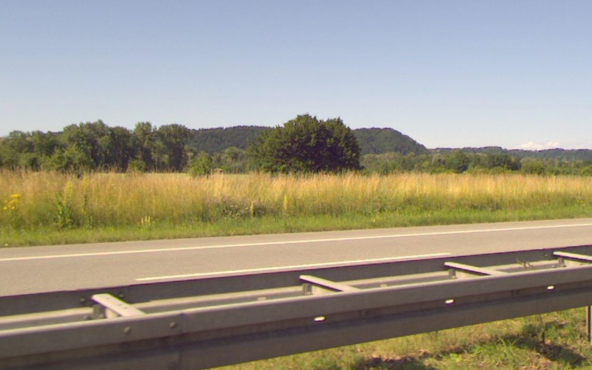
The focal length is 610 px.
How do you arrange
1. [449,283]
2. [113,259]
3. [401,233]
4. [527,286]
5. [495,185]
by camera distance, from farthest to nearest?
1. [495,185]
2. [401,233]
3. [113,259]
4. [527,286]
5. [449,283]

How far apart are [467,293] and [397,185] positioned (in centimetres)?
2267

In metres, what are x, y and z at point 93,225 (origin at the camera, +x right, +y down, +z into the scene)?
(-5.94, 1.13, 18.05)

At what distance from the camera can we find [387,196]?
81.7 feet

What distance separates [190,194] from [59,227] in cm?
509

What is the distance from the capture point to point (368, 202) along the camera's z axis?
23.8 m

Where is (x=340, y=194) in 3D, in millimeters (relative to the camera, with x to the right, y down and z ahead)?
(1718, 342, 23820)

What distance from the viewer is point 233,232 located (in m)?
15.1

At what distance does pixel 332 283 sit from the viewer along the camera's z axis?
12.3 ft

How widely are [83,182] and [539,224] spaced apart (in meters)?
13.3

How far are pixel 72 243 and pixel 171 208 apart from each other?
7.26m

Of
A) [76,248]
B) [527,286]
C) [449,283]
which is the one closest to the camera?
[449,283]

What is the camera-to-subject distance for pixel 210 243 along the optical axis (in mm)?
12691

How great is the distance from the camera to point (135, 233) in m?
15.0

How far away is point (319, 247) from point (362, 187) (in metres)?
13.8

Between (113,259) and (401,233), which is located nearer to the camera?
(113,259)

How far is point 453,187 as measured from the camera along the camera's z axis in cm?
2680

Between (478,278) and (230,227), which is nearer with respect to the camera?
(478,278)

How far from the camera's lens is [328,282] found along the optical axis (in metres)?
3.78

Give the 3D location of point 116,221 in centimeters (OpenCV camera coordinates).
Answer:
(-535, 105, 1841)

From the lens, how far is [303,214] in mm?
18519

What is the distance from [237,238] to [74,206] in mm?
7563

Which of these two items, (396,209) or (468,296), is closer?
(468,296)
